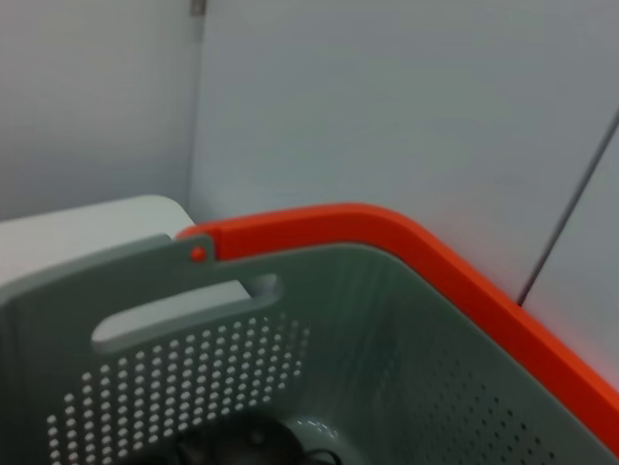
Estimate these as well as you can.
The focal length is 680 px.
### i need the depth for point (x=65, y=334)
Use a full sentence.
Point (x=65, y=334) lies at roughly 34.0 cm from the camera.

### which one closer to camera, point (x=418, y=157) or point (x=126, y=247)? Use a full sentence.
Between point (x=418, y=157) and point (x=126, y=247), the one closer to the camera is point (x=126, y=247).

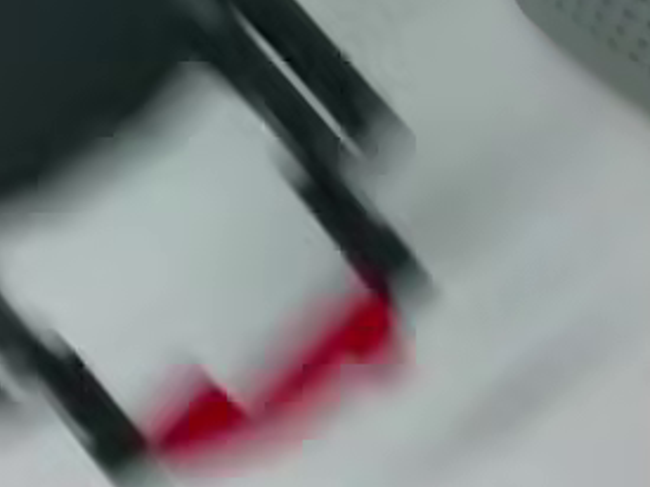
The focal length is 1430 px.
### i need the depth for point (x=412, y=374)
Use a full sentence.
Point (x=412, y=374) lies at roughly 40.5 cm from the camera.

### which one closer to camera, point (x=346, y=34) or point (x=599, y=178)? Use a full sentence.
Between point (x=346, y=34) and point (x=599, y=178), the one closer to the camera is point (x=599, y=178).

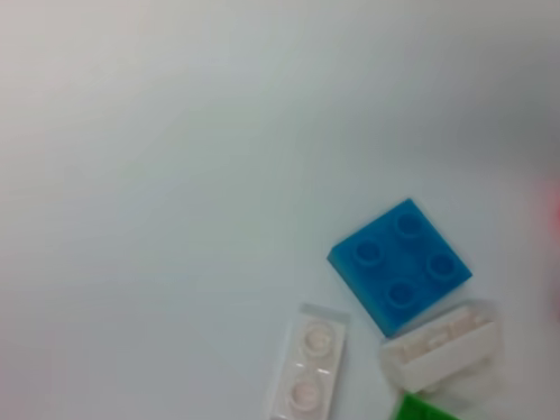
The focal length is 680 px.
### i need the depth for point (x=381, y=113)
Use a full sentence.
Point (x=381, y=113) lies at roughly 23.7 cm from the camera.

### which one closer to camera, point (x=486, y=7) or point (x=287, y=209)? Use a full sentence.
Between point (x=486, y=7) and point (x=287, y=209), the one closer to the camera is point (x=287, y=209).

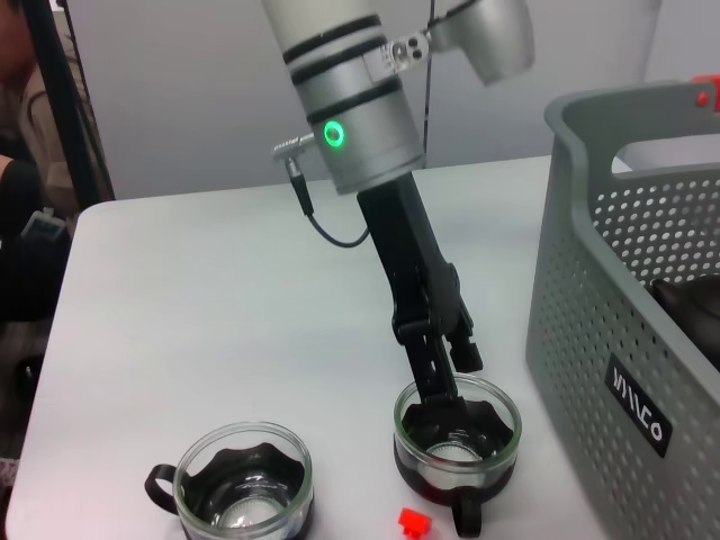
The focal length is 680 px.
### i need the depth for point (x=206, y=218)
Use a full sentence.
Point (x=206, y=218) lies at roughly 67.8 cm from the camera.

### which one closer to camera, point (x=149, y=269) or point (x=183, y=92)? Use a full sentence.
Between point (x=149, y=269) and point (x=183, y=92), the one closer to the camera is point (x=149, y=269).

